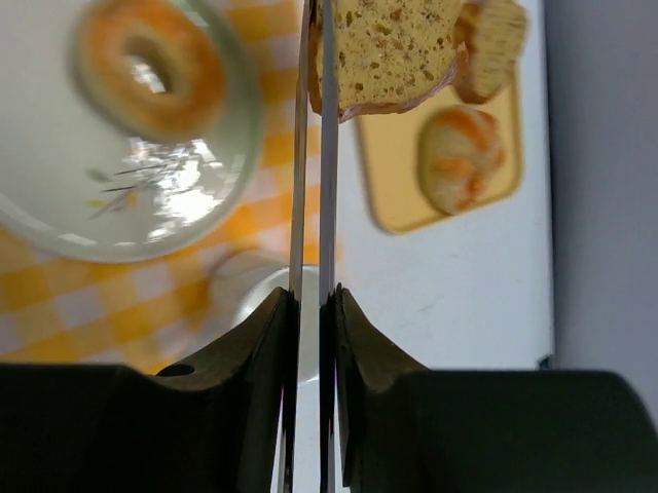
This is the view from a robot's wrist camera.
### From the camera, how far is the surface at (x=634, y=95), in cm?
About 45 cm

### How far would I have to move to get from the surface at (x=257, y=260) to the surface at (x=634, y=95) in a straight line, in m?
About 0.46 m

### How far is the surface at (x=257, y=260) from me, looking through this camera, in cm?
About 29 cm

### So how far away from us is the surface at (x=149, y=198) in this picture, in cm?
About 30 cm

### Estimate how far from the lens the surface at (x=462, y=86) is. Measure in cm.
About 42 cm

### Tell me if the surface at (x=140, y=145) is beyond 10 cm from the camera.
Yes

